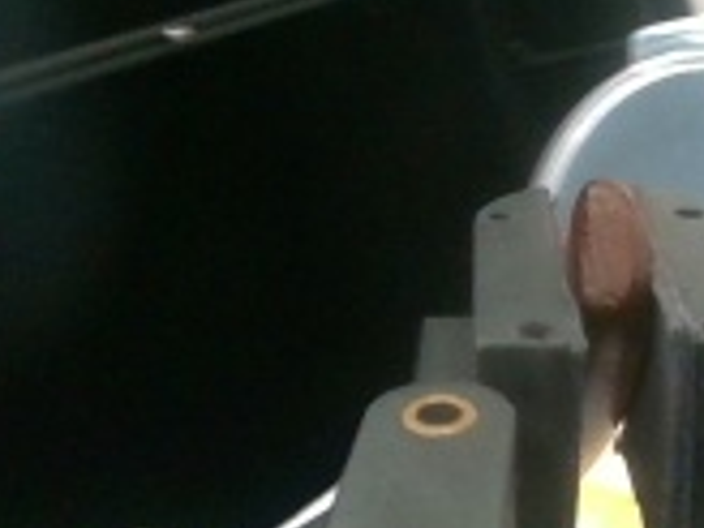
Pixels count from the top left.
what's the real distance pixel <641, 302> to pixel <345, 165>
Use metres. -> roughly 1.35 meters
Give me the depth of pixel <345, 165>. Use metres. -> roughly 1.43 meters
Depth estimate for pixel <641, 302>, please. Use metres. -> roughly 0.09 meters
